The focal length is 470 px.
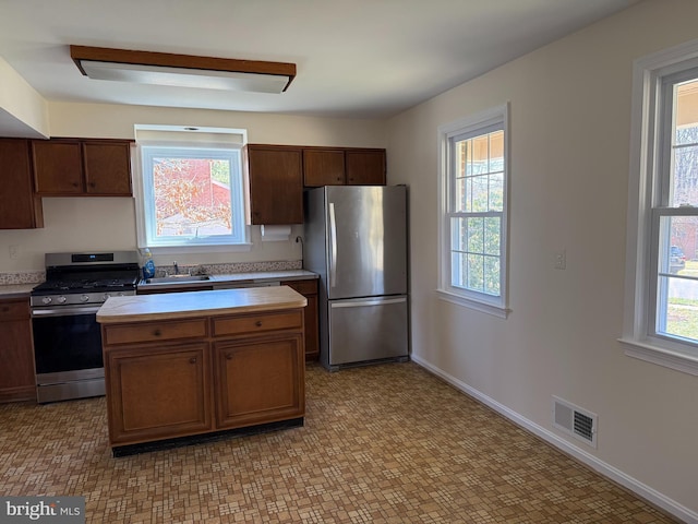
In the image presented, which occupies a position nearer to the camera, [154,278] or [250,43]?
[250,43]

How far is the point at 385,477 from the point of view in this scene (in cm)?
255

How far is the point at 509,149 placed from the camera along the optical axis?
312 centimetres

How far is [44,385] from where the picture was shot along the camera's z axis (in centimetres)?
365

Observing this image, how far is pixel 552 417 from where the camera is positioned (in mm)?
2877

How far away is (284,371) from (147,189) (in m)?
2.48

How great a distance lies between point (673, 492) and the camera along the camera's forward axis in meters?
2.19

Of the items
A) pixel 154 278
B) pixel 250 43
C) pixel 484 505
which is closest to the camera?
pixel 484 505

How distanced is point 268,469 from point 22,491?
1276 millimetres

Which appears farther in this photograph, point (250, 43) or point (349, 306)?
point (349, 306)

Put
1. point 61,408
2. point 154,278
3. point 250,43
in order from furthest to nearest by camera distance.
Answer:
point 154,278 → point 61,408 → point 250,43

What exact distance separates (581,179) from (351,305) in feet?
7.59

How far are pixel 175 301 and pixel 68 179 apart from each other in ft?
5.92

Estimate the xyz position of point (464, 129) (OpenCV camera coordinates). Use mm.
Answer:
(887, -1021, 3619)

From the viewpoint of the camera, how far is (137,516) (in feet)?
7.31

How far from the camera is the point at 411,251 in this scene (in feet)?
14.7

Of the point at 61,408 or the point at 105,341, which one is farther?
the point at 61,408

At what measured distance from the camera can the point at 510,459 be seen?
2.71 m

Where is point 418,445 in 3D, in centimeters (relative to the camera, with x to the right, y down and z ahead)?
(43, 113, 289)

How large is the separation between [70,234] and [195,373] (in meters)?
2.26

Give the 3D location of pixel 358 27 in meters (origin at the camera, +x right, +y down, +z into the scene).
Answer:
(0.05, -1.24, 2.49)

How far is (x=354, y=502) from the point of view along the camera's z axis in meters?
2.33

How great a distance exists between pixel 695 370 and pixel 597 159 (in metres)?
1.12
